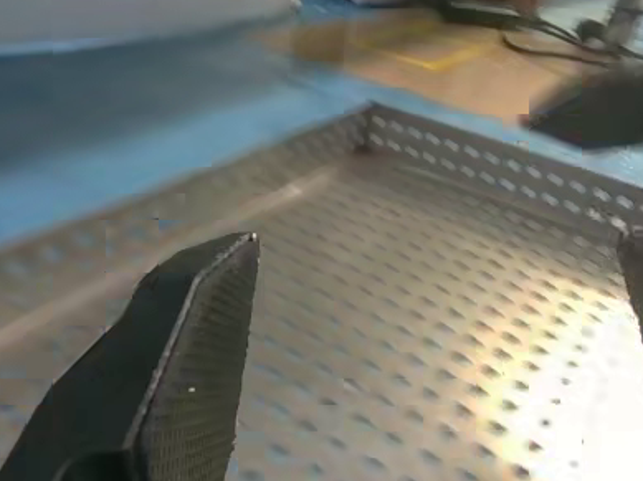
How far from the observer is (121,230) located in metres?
0.293

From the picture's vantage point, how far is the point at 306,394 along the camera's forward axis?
0.242m

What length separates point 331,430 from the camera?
0.744 ft

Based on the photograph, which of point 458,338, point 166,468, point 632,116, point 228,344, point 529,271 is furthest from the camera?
point 529,271

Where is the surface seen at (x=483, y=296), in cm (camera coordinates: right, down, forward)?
(7.8, 2.7, 30.8)

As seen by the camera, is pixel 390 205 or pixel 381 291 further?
pixel 390 205

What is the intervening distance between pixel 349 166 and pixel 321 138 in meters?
0.025

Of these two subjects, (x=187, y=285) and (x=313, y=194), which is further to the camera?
(x=313, y=194)

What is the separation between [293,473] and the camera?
211mm

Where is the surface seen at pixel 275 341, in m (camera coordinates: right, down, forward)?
(-0.017, 0.040, 0.265)

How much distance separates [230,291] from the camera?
92mm

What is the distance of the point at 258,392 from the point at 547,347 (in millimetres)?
127

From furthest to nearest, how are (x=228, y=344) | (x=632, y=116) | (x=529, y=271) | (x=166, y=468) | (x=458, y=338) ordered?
(x=529, y=271) > (x=458, y=338) > (x=632, y=116) > (x=228, y=344) > (x=166, y=468)

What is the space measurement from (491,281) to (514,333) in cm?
3.8

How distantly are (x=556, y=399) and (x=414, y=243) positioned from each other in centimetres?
11.5

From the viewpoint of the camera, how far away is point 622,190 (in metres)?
0.371

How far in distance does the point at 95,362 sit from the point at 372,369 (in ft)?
0.633

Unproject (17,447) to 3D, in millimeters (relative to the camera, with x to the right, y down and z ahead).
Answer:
(-28, 19, 64)

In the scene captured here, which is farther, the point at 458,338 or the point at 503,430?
the point at 458,338

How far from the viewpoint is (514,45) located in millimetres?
800

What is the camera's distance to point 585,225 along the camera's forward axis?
0.377 meters

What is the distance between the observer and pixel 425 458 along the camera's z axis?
8.53 inches

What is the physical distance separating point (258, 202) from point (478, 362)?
0.505ft
